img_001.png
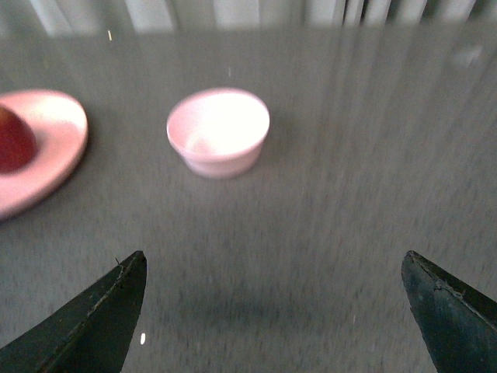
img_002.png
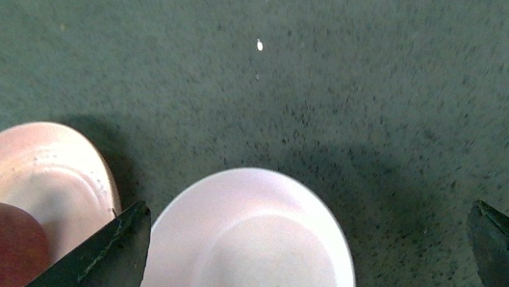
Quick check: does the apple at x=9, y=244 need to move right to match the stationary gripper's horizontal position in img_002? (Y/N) Y
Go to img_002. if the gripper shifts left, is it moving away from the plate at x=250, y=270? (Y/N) N
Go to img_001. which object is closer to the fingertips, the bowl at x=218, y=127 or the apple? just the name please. the bowl
